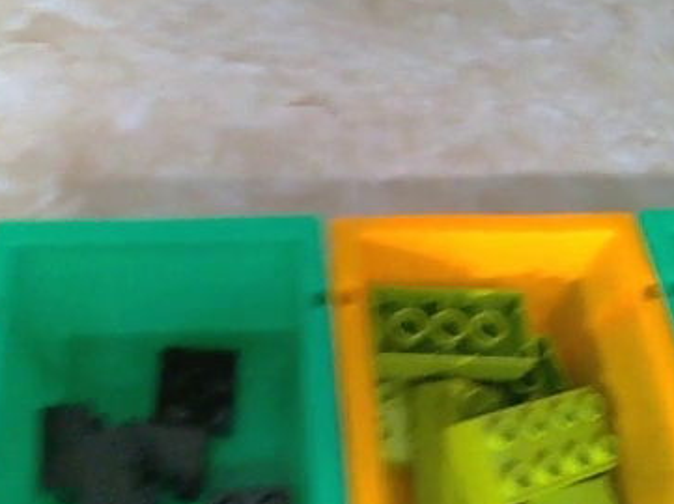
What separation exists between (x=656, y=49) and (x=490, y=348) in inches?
10.44

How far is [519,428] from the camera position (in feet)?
0.84

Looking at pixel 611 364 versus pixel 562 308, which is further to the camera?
pixel 562 308

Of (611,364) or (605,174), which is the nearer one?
(611,364)

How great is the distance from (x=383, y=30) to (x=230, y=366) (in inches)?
9.21

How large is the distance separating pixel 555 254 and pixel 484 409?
2.58 inches

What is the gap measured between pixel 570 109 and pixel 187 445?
0.29 meters

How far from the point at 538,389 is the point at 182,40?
0.879 feet

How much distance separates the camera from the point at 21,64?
0.39m

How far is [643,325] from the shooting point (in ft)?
0.88

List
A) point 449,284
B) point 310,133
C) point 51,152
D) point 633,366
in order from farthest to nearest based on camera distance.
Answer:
point 310,133 → point 51,152 → point 449,284 → point 633,366

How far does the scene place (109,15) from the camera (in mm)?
418

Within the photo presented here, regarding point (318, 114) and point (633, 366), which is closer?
point (633, 366)

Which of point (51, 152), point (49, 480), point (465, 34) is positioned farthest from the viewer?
point (465, 34)

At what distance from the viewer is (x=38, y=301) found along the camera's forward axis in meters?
0.27

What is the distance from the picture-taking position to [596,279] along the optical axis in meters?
0.30

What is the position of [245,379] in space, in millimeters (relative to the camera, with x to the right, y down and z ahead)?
(-40, 55, 314)

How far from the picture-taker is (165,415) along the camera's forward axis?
0.28 m

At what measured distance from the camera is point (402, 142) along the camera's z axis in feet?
1.30

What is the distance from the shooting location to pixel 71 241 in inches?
9.94

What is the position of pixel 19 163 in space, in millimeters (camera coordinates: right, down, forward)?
(-158, -44, 360)

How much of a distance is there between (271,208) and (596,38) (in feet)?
0.76

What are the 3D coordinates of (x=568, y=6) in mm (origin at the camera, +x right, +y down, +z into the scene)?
(141, -149, 466)
